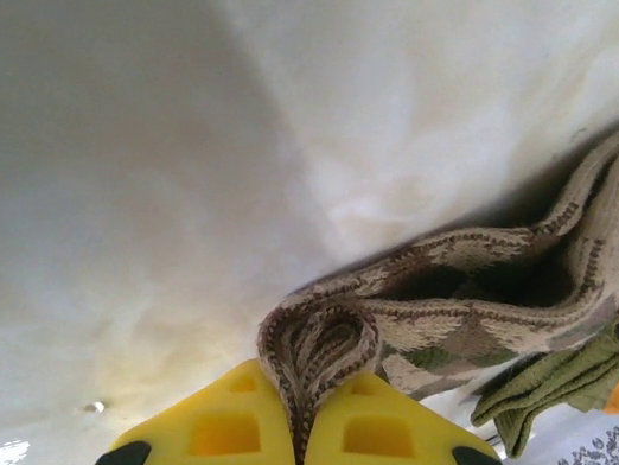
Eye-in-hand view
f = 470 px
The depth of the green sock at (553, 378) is 21.9 cm.
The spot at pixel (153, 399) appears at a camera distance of 9.4 cm.
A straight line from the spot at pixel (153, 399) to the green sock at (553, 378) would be 19.5 cm long.
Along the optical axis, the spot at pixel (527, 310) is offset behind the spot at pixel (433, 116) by 2.3 cm.
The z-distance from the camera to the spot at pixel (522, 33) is 6.4 cm.
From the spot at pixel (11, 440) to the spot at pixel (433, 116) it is 9.1 cm.
